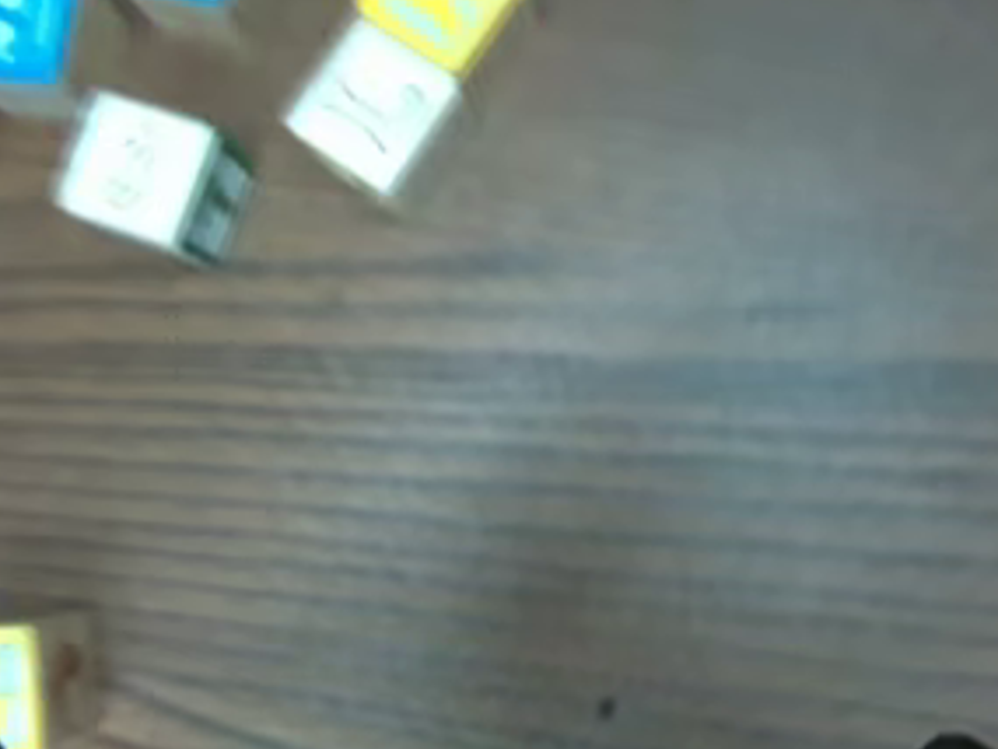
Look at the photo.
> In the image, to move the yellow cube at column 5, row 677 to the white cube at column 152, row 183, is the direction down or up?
up
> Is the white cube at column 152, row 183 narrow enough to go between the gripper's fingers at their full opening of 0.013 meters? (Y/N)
N.
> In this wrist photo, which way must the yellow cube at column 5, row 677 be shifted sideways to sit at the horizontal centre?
right
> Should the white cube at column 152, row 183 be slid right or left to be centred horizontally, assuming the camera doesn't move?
right
